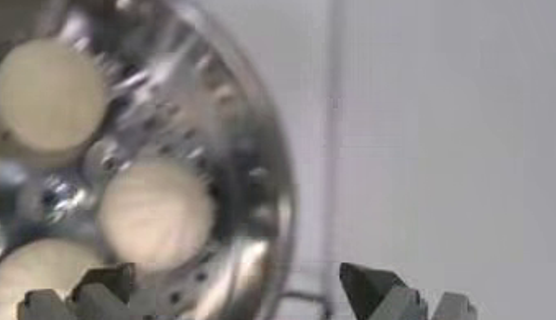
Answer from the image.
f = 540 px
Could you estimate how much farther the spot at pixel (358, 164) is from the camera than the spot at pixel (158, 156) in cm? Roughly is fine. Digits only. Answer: 27
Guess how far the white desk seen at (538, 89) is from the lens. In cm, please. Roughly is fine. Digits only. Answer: 44
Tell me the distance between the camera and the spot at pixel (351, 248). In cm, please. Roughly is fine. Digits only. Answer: 59
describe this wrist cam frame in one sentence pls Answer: Open gripper fingers are at the bottom of the frame, over a white surface with a shiny round perforated steamer-like tray on the left holding pale round bun-like items.
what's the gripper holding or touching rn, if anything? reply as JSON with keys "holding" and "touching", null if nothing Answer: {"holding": null, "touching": null}
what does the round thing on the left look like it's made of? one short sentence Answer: It looks like shiny metal, probably stainless steel.
